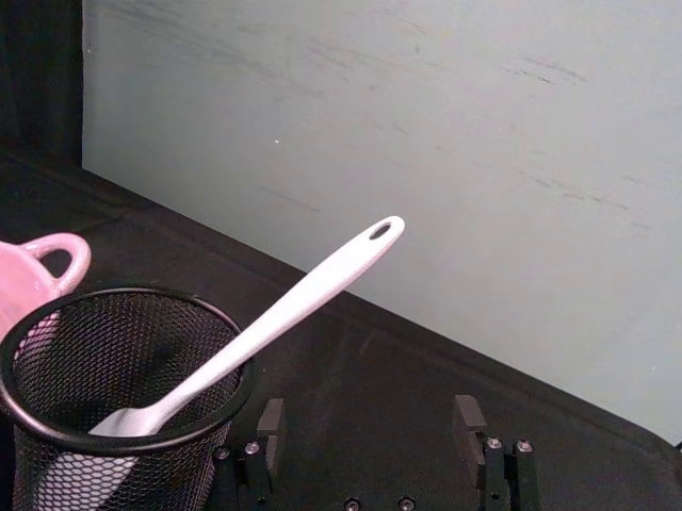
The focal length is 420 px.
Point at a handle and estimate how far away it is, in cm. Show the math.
Position in the image: (337, 272)
Endpoints: (157, 415), (402, 220)
Size in the image = sqrt((402 - 157)^2 + (415 - 220)^2) = 313 px
Actual size: about 13.2 cm
Distance from the camera = focal length * actual size / size in the image = 420 * 13.2 / 313 = 17.7 cm
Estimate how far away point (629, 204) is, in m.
0.61
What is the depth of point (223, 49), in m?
0.71
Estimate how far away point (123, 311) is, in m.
0.20
